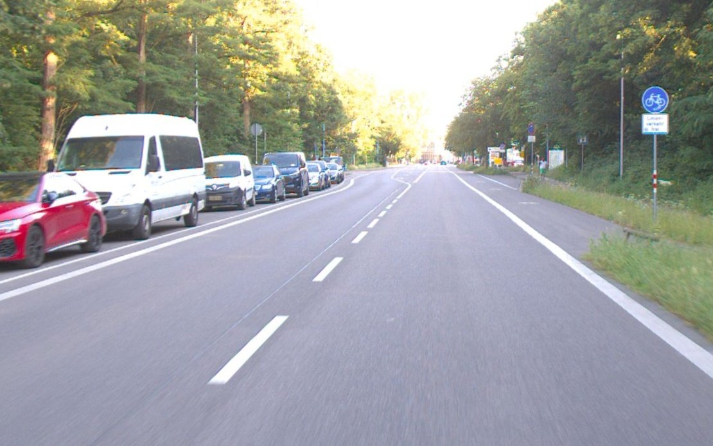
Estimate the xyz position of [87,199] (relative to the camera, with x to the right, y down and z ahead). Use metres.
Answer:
(-4.67, -0.41, 18.68)

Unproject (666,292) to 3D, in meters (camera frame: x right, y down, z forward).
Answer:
(3.40, 0.73, 11.19)

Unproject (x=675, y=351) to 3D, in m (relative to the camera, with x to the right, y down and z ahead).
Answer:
(2.54, 0.98, 8.13)

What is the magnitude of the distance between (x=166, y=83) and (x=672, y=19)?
24206mm

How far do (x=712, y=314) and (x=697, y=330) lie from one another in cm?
38

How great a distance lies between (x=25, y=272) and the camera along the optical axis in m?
14.9

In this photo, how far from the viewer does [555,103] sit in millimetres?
68360

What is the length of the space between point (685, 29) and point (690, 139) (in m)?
4.48

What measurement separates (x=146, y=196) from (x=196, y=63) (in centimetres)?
3299

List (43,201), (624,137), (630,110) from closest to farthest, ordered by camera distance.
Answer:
1. (43,201)
2. (624,137)
3. (630,110)

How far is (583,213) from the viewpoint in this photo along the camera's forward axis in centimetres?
2836

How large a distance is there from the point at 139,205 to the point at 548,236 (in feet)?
27.1

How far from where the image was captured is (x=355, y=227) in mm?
21873

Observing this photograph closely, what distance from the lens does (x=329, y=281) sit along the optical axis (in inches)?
492

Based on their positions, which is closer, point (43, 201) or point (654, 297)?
point (654, 297)

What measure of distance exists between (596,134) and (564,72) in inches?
223

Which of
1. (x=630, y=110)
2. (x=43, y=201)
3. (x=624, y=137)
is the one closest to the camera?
(x=43, y=201)

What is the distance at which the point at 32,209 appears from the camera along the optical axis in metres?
16.4

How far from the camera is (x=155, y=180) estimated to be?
73.9 feet

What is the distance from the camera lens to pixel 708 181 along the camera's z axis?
119ft

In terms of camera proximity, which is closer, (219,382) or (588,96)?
(219,382)

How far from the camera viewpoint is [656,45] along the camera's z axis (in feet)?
140

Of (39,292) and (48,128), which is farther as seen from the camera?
(48,128)
